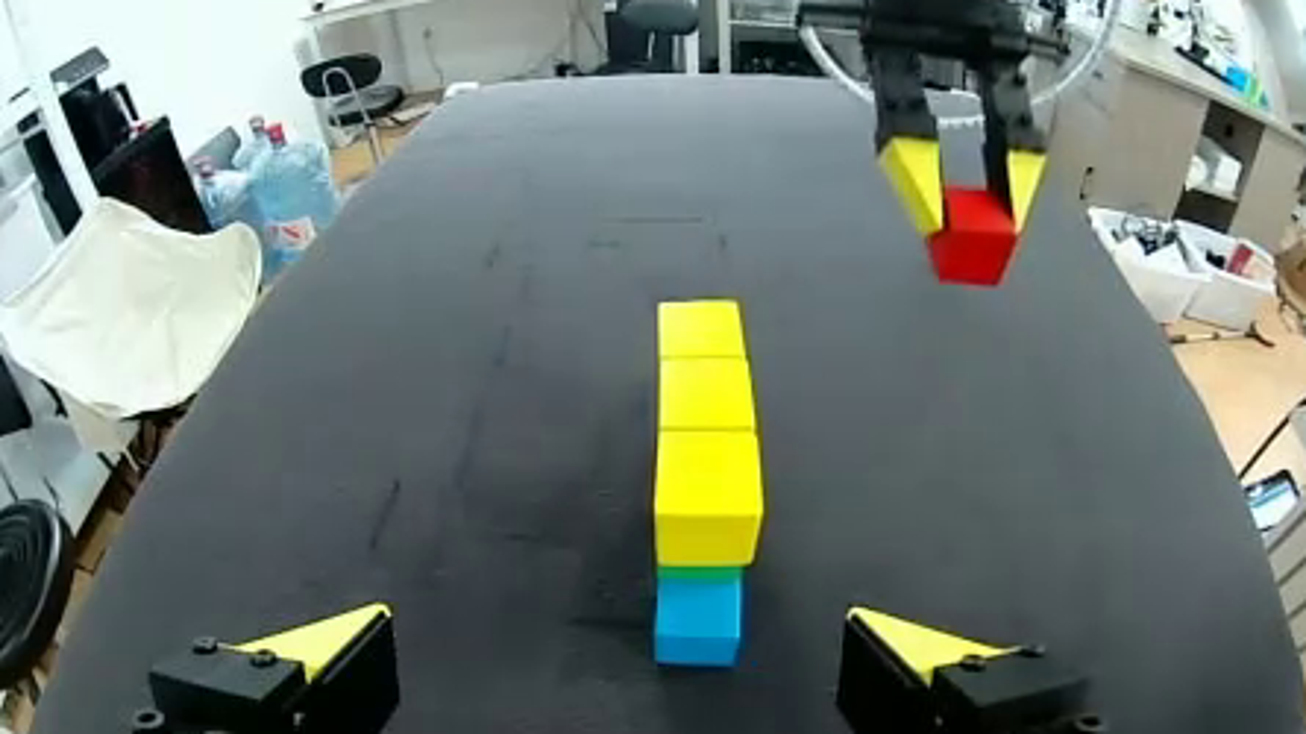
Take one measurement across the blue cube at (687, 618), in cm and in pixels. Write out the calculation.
Real span: about 3.0 cm
Endpoints: (655, 618), (741, 618)
Span in pixels = 741 - 655 = 86 px
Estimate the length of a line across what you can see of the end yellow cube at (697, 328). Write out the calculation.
Real span: about 3.1 cm
Endpoints: (658, 330), (740, 327)
Span in pixels = sqrt((740 - 658)^2 + (330 - 327)^2) = 82 px
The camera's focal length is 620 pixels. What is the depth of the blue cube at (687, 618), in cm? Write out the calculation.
Depth = focal length * real span / span in pixels = 620 * 3.0 / 86 = 21.6 cm
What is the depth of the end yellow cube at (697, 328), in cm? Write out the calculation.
Depth = focal length * real span / span in pixels = 620 * 3.1 / 82 = 23.4 cm
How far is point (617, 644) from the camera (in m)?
0.232
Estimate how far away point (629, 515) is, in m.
0.274
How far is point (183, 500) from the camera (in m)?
0.294
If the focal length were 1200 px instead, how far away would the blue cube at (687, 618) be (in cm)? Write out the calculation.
Depth = focal length * real span / span in pixels = 1200 * 3.0 / 86 = 41.9 cm
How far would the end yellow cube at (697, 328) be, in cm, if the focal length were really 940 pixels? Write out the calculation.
Depth = focal length * real span / span in pixels = 940 * 3.1 / 82 = 35.5 cm
